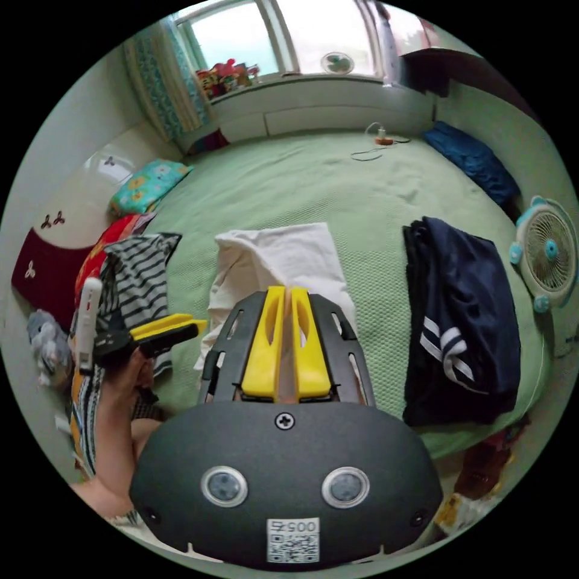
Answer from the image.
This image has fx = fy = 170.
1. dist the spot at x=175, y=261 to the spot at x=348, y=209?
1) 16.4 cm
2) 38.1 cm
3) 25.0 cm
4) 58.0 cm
4) 58.0 cm
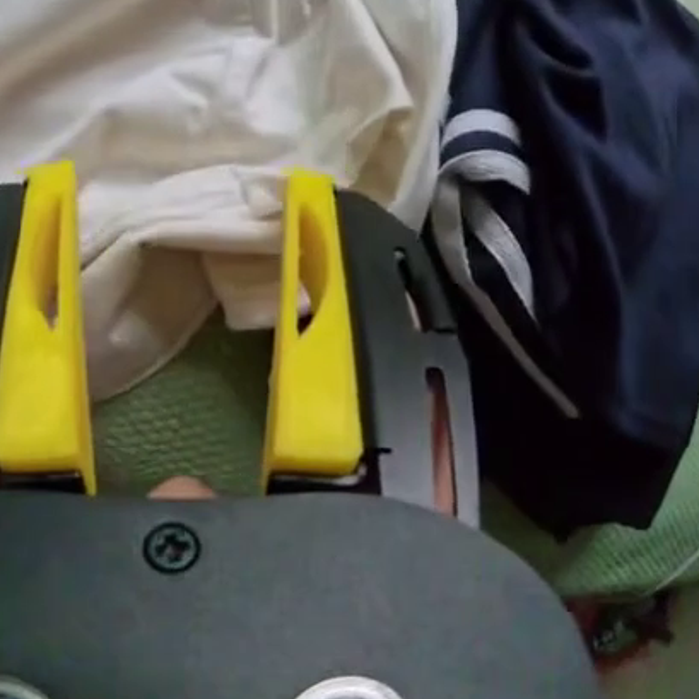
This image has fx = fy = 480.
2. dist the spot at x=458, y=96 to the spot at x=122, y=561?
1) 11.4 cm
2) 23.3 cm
2) 23.3 cm
